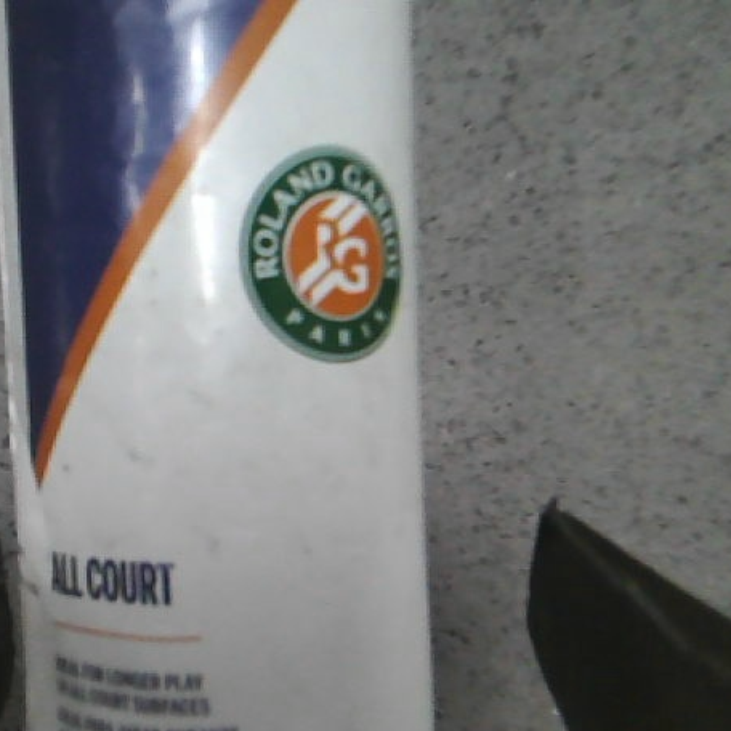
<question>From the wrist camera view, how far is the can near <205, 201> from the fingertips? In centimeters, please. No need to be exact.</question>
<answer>~6 cm.</answer>
